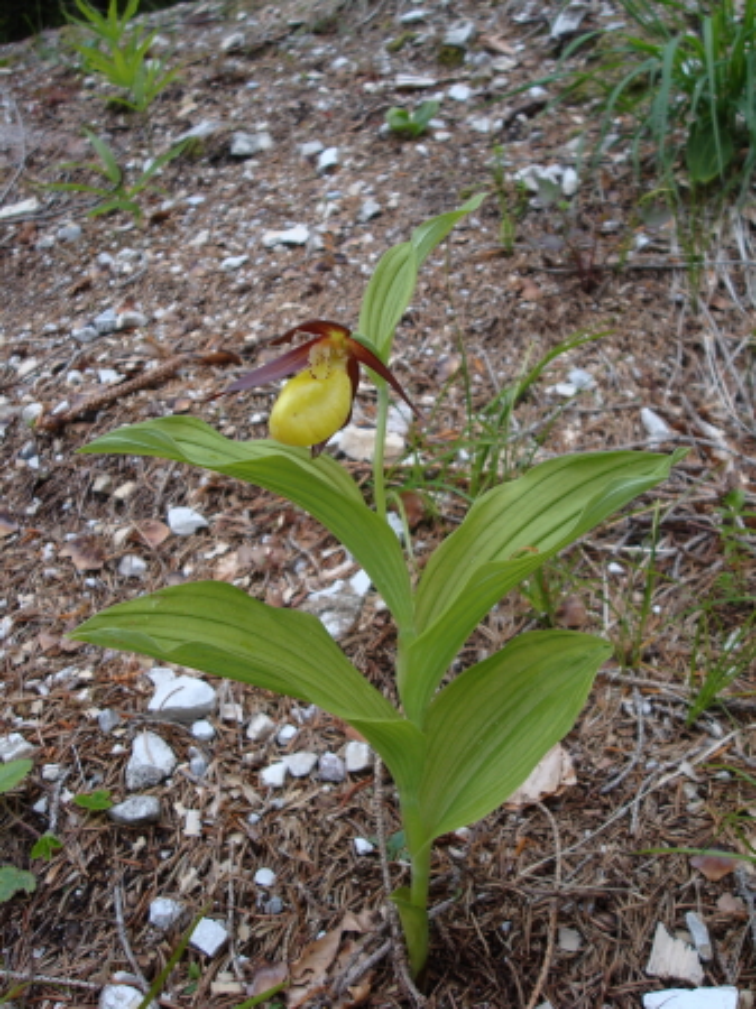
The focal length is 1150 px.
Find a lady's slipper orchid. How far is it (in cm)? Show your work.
Pixel: (317, 384)
Opposite edges: (270, 427), (362, 344)
Size in the image = √((362 − 270)² + (427 − 344)²) = 124 px
Physical size ≈ 4.5 cm
Distance from the camera = focal length × physical size ÷ size in the image = 1150 × 4.5 ÷ 124 = 41.7 cm
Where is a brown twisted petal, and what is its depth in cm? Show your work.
Pixel: (274, 368)
Opposite edges: (223, 393), (321, 337)
Size in the image = √((321 − 223)² + (393 − 337)²) = 113 px
Physical size ≈ 4.3 cm
Distance from the camera = focal length × physical size ÷ size in the image = 1150 × 4.3 ÷ 113 = 43.8 cm
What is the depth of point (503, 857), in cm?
49.7
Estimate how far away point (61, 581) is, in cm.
63.1
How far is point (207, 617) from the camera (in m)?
0.433
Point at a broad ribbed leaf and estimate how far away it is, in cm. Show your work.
Pixel: (259, 658)
Opposite edges: (120, 604), (420, 734)
Size in the image = √((420 − 120)² + (734 − 604)²) = 327 px
Physical size ≈ 12.3 cm
Distance from the camera = focal length × physical size ÷ size in the image = 1150 × 12.3 ÷ 327 = 43.3 cm
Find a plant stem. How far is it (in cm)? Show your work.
Pixel: (380, 451)
Opposite edges: (380, 514), (382, 382)
Size in the image = √((382 − 380)² + (514 − 382)²) = 132 px
Physical size ≈ 5.0 cm
Distance from the camera = focal length × physical size ÷ size in the image = 1150 × 5.0 ÷ 132 = 43.6 cm
